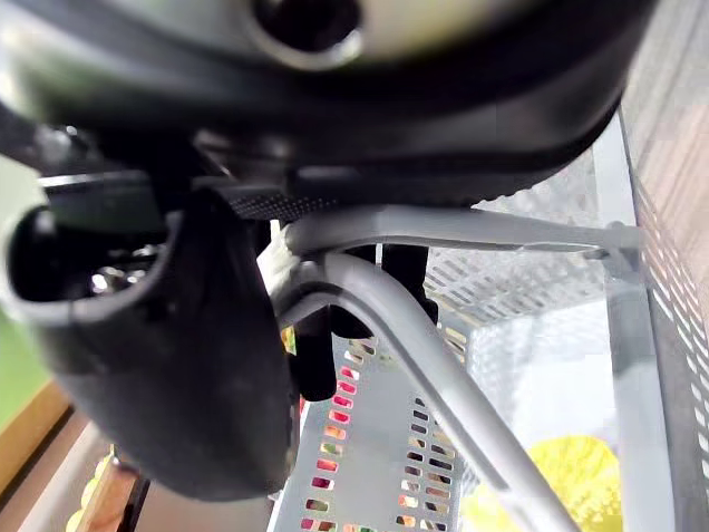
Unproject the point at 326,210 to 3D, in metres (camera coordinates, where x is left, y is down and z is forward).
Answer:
(0.006, -0.011, 0.067)

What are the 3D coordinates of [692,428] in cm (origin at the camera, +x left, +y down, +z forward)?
(-12.8, 6.2, 12.1)

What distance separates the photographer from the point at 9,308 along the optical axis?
4.2cm

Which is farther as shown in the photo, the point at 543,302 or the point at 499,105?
the point at 543,302

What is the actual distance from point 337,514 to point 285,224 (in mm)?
237

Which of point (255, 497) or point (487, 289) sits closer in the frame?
point (255, 497)

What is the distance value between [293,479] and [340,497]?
40mm

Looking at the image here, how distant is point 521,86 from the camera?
5.1 centimetres

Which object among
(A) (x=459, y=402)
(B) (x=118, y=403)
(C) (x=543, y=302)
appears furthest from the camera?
(C) (x=543, y=302)

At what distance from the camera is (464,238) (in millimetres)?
74

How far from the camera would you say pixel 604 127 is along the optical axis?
0.066m

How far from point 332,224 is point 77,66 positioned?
4.3 cm

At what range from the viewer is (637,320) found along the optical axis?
0.407 ft

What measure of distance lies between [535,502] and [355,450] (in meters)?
0.209

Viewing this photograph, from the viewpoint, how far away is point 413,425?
29.1cm

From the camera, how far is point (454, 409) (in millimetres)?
69

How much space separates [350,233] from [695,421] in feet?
0.529

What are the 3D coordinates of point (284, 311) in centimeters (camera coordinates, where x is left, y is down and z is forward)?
(1.5, 1.0, 7.4)

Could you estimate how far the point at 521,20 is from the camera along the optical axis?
0.041m

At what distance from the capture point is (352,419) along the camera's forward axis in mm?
258

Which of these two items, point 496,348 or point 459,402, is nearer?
point 459,402

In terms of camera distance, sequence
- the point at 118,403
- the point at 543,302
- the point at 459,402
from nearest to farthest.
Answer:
the point at 118,403
the point at 459,402
the point at 543,302

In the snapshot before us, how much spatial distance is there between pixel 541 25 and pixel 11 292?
75 mm
